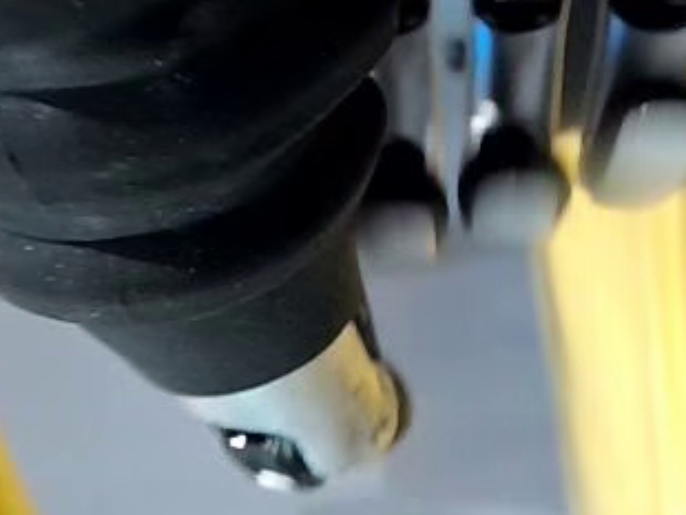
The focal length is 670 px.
What distance separates point [383, 27] from the camera (cm)?
About 7 cm
Camera distance of point [138, 175] (cm)?
About 6 cm
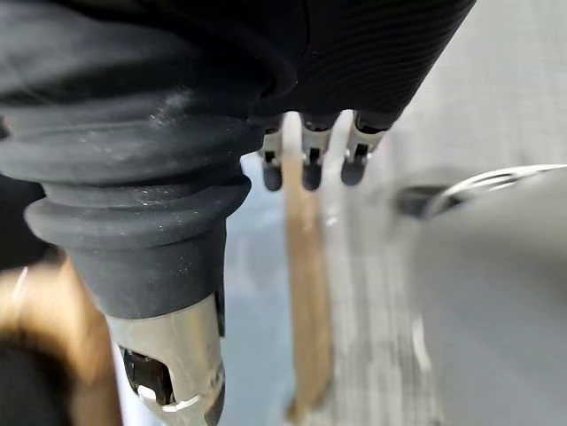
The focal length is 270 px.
What distance separates point [332, 38] from the camera (cm)?
About 7 cm
Camera distance of point [373, 347] (cm)?
About 57 cm
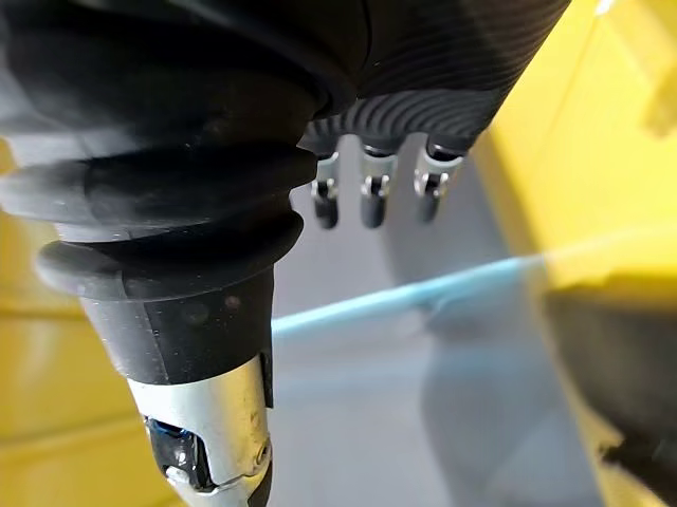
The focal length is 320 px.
What distance separates point [257, 113] from the camera (cm)?
About 6 cm
Camera distance of point [108, 263] (cm)?
About 6 cm
